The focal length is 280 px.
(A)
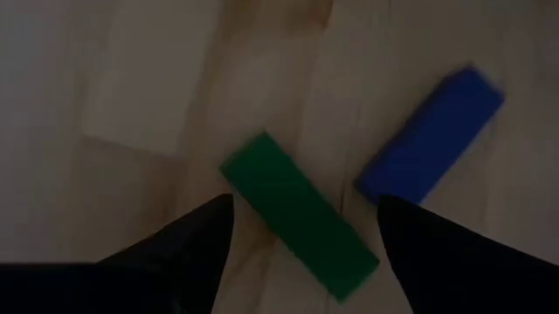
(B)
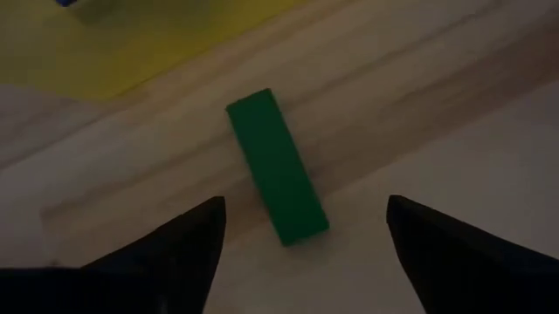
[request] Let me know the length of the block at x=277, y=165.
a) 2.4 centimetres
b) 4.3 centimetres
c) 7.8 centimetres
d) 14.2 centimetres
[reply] c) 7.8 centimetres
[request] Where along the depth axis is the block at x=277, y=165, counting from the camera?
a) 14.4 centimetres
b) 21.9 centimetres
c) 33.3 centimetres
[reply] a) 14.4 centimetres
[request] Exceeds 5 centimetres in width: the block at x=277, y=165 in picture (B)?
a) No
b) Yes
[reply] a) No
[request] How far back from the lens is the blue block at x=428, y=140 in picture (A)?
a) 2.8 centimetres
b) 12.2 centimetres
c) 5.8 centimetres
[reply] b) 12.2 centimetres
